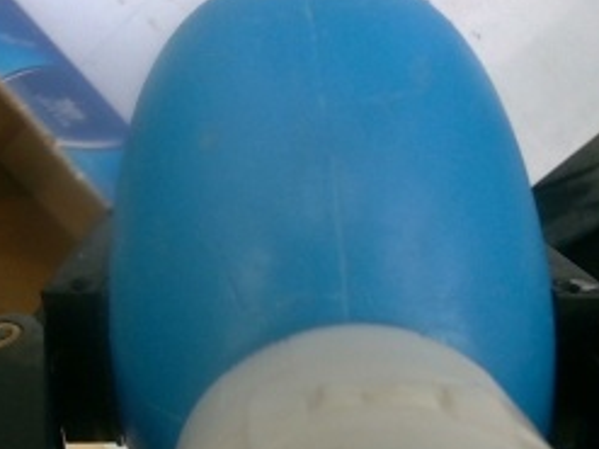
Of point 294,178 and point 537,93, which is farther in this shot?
point 537,93

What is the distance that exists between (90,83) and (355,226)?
14.15 inches

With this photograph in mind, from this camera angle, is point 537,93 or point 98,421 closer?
point 98,421

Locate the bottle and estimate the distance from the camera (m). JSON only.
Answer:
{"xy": [328, 183], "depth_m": 0.069}

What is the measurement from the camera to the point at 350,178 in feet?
0.228

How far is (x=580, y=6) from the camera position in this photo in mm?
400

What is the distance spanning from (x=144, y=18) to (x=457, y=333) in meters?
0.366

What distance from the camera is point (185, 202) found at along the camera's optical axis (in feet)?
0.230

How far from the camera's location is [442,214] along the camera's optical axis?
0.070 meters

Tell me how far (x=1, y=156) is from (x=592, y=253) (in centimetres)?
52.3

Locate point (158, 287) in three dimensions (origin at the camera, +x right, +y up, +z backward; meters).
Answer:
(-0.019, -0.008, -0.069)

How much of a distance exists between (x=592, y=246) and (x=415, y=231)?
525mm

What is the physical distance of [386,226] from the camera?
6.8 cm

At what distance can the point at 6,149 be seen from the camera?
376mm

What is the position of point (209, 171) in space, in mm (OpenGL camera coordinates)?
(-12, 7, -70)

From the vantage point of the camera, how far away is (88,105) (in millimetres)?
325

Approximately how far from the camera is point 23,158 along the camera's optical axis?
0.380 meters
